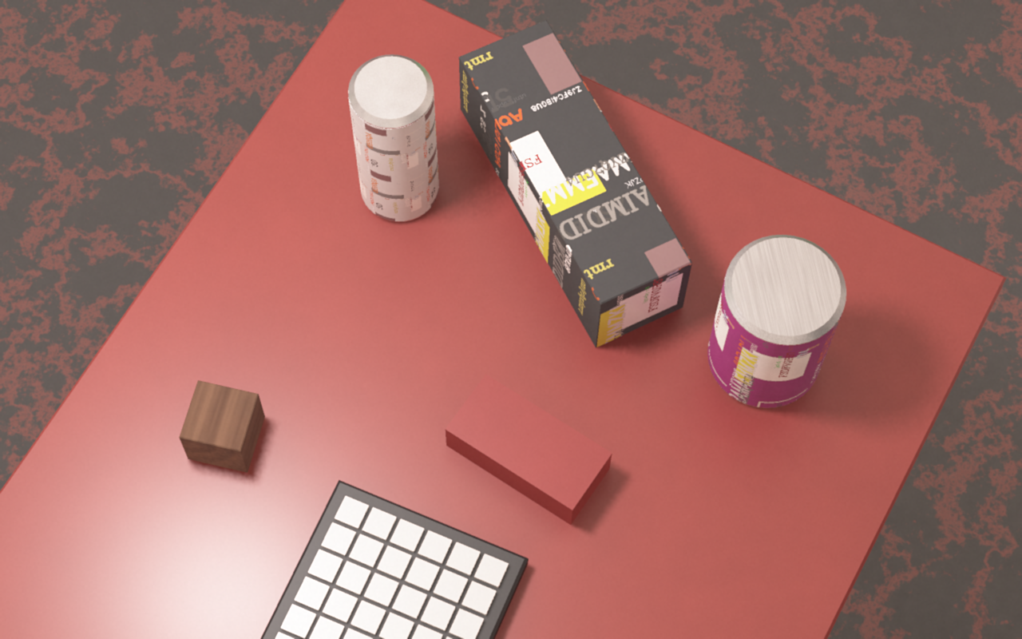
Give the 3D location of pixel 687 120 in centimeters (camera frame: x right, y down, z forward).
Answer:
(20.7, -23.3, 227.0)

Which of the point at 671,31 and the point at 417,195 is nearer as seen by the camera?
the point at 417,195

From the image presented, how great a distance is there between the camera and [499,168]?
1317 millimetres

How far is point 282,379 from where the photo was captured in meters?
1.27

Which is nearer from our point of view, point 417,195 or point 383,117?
point 383,117

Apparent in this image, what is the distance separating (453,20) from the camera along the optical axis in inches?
54.42

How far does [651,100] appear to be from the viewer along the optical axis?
2.28 m

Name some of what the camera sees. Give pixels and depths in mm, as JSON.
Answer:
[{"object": "box", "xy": [573, 184], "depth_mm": 1250}, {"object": "can", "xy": [394, 136], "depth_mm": 1207}]

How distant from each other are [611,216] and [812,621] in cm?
28.3

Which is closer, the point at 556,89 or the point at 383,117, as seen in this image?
the point at 383,117

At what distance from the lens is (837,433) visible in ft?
4.12

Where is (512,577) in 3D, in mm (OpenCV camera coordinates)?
(1, 159, 1199)

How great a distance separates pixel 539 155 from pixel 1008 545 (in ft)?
3.31

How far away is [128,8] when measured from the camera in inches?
91.64

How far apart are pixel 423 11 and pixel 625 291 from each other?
29.4cm

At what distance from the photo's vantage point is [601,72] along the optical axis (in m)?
2.30

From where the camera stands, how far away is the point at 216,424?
1.21 meters

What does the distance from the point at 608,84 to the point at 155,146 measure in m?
0.53
